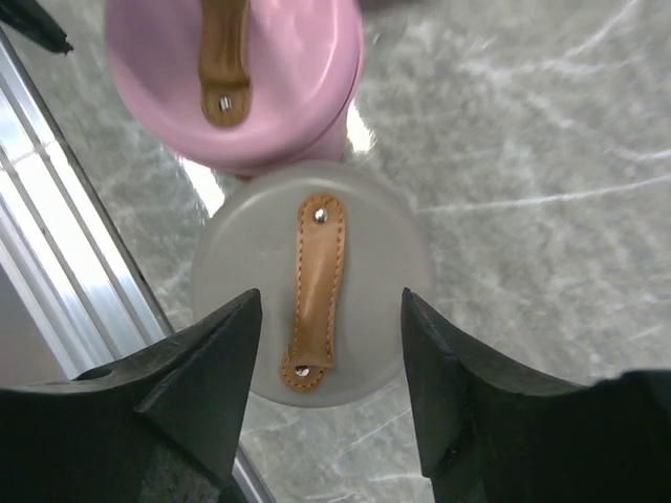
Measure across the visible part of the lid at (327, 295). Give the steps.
Real size ≈ 10.2 cm
Edge pixels: (244, 186), (391, 378)
Size in the image = √((391 - 244)² + (378 - 186)²) = 242 px
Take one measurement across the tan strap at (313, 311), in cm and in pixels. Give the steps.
Real size ≈ 8.2 cm
Edge pixels: (305, 392), (327, 193)
Size in the image = √((327 - 305)² + (392 - 193)²) = 200 px
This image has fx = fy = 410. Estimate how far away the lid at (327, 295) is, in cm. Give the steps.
Depth = focal length × real size / size in the image = 410 × 10.2 / 242 = 17.3 cm
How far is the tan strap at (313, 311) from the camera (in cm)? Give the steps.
Depth = focal length × real size / size in the image = 410 × 8.2 / 200 = 16.8 cm
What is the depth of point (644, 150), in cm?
33.1
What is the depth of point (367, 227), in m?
0.17
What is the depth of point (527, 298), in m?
0.34
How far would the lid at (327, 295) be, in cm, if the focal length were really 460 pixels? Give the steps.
Depth = focal length × real size / size in the image = 460 × 10.2 / 242 = 19.4 cm
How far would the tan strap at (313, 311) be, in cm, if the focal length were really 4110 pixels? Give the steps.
Depth = focal length × real size / size in the image = 4110 × 8.2 / 200 = 168.5 cm
